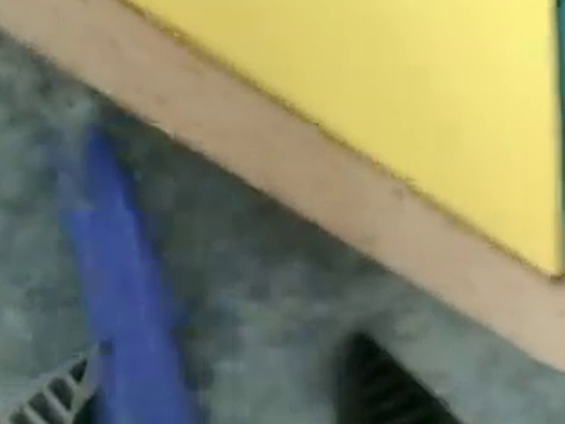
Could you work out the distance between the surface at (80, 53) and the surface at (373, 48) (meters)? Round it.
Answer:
0.04 m or so.
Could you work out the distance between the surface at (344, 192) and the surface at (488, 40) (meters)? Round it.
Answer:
0.03 m or so.
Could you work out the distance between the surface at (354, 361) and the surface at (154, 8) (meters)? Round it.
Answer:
0.06 m or so.
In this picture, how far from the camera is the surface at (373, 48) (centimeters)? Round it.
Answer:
It's about 11 cm away.
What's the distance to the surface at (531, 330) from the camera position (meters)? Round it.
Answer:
That's 0.12 m.
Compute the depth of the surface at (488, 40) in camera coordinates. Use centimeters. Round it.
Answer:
It's about 11 cm away.
